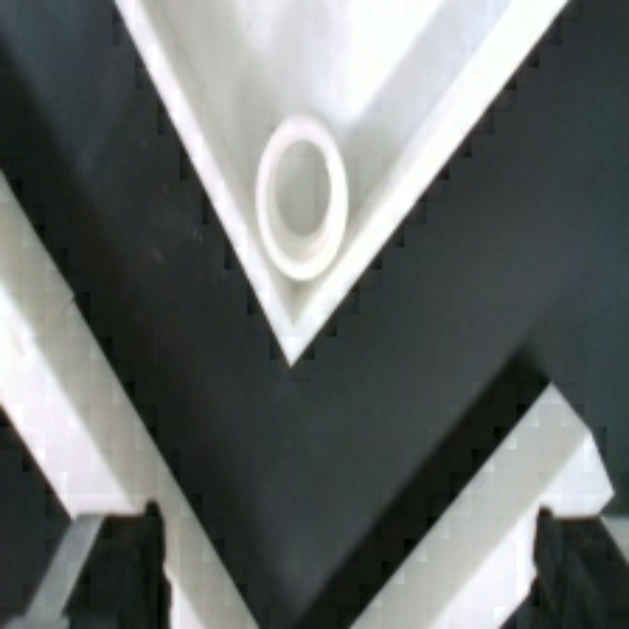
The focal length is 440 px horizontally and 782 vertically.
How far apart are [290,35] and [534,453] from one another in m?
0.142

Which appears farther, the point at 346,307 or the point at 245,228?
the point at 346,307

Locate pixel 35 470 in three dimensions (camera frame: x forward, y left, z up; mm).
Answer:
(201, 128, -41)

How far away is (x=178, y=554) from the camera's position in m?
0.181

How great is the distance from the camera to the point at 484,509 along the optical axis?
19.3cm

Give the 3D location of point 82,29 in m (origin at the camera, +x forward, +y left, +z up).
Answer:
(0.171, 0.091, 0.061)

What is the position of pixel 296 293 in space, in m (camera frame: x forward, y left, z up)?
(0.178, 0.009, 0.004)

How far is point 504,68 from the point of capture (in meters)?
0.156

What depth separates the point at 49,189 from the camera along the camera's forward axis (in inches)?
7.10

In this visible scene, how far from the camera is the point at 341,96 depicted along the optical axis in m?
0.180

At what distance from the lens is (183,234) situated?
0.186 meters

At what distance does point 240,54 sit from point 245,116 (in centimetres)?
1.3

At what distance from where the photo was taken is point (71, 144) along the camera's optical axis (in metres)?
0.178

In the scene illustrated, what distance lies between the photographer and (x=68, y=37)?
0.563 feet

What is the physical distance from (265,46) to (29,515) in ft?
0.527

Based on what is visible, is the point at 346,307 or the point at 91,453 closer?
the point at 91,453

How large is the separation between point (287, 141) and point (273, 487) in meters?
0.095

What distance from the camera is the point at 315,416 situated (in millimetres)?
202

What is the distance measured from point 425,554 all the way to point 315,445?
0.186 feet

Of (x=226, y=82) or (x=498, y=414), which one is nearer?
(x=226, y=82)

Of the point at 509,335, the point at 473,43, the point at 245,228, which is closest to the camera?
the point at 245,228

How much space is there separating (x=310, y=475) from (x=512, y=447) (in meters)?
0.091

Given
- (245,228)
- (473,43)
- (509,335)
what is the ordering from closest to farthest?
(245,228), (473,43), (509,335)
